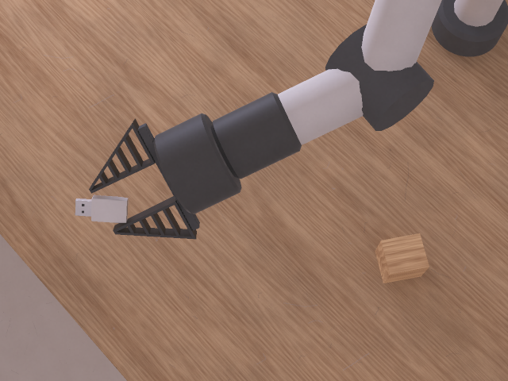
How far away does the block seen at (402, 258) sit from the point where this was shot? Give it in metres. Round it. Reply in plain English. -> Maybe 0.63 meters.
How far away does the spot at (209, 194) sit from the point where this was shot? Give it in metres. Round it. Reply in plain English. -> Maybe 0.52 meters.
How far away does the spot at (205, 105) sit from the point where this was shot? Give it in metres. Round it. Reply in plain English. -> Maybe 0.71 meters.
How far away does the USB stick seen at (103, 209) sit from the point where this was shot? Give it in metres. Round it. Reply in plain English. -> Maybe 0.55 meters.
